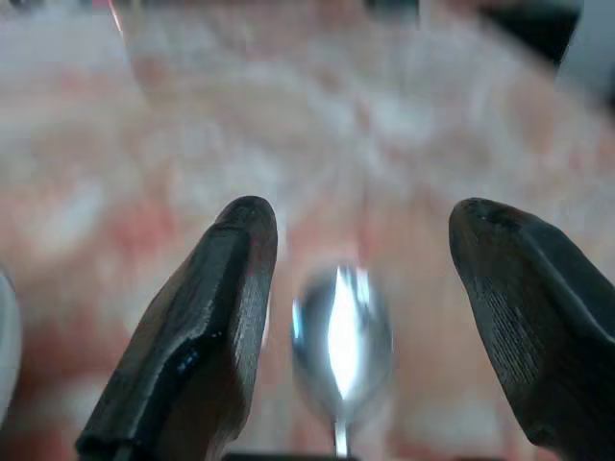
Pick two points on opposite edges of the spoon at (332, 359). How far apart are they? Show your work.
Real size ≈ 3.8 cm
Opposite edges: (293, 359), (391, 359)
Apparent size = 391 − 293 = 98 px
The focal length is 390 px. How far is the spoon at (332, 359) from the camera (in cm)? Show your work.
Depth = focal length × real size ÷ apparent size = 390 × 3.8 ÷ 98 = 15.1 cm
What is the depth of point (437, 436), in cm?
13.2
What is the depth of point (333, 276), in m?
0.183
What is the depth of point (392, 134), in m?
0.279
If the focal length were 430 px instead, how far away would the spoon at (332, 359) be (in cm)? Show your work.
Depth = focal length × real size ÷ apparent size = 430 × 3.8 ÷ 98 = 16.7 cm
